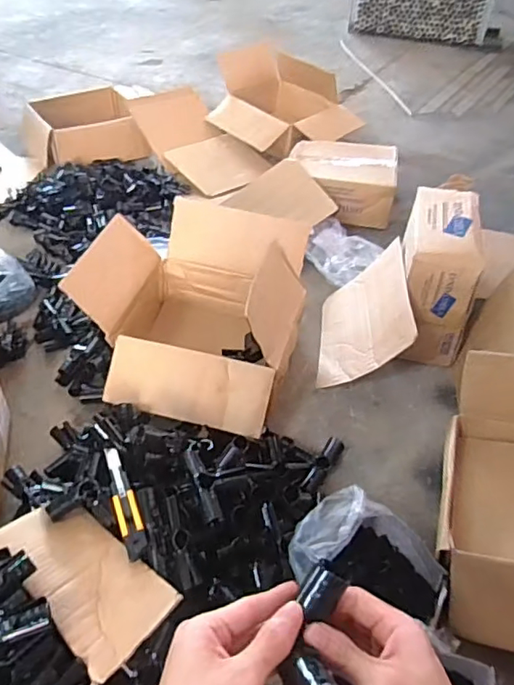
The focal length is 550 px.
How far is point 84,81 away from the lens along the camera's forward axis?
2.526 metres

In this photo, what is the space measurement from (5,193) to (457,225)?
1.350 meters

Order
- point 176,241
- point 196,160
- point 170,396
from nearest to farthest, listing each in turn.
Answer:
point 170,396 → point 176,241 → point 196,160

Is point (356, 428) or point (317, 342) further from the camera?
point (317, 342)

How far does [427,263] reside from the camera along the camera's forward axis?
1.091 meters

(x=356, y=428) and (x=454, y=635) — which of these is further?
(x=356, y=428)

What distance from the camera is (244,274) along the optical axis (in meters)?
1.261

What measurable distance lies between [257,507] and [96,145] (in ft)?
4.908

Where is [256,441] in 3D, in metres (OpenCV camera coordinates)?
(-0.001, 0.186, 1.027)

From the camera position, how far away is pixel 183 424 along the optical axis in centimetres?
102.4

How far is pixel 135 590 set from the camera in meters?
0.741

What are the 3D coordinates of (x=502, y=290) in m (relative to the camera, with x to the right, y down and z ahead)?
(0.515, -0.109, 1.153)

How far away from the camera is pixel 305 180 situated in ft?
5.205

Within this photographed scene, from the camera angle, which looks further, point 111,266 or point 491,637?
point 111,266

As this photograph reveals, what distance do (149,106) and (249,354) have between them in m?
1.209

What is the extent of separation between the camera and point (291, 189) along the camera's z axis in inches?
61.48

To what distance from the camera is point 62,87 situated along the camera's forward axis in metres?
2.488

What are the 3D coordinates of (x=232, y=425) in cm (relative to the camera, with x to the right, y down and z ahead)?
(-4.5, 15.3, 101.1)

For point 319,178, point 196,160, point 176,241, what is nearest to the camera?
point 176,241

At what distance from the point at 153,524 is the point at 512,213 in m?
1.494

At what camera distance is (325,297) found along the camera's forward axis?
1.400 m

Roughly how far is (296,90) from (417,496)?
1.702 m

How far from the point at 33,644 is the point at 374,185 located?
1408 millimetres
